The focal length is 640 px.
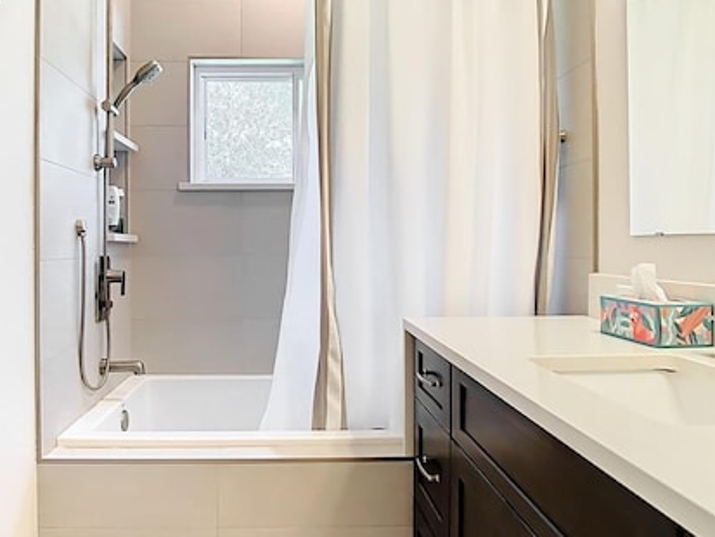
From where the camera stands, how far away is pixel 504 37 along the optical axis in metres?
2.05

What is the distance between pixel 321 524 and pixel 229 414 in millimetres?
1107

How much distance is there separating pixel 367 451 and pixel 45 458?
36.5 inches

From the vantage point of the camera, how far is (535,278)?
6.82ft

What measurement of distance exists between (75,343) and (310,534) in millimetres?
996

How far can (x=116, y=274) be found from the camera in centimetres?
246

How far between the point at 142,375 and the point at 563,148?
1908 mm

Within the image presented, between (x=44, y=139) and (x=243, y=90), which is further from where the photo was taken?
(x=243, y=90)

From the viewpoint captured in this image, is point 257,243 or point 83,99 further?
point 257,243

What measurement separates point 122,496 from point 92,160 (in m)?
1.18

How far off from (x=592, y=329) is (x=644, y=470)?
1.06 metres

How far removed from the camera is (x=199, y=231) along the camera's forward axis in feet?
9.54

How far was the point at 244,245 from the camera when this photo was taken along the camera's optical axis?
293 cm

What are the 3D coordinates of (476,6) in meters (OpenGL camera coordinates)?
(0.37, 0.82, -2.02)

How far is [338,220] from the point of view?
1962 millimetres

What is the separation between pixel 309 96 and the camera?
199cm

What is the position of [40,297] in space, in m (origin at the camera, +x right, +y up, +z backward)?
(-0.92, -0.08, -1.79)

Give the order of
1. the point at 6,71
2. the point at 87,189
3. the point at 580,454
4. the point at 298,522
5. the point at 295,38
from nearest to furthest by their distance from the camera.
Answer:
the point at 580,454 < the point at 6,71 < the point at 298,522 < the point at 87,189 < the point at 295,38

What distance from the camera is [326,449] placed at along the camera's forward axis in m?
1.89

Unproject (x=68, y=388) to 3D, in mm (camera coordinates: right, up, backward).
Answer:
(-941, -391, -2026)

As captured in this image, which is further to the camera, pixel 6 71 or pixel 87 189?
pixel 87 189

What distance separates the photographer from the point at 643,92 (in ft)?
5.67

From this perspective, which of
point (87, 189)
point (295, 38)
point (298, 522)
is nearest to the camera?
point (298, 522)
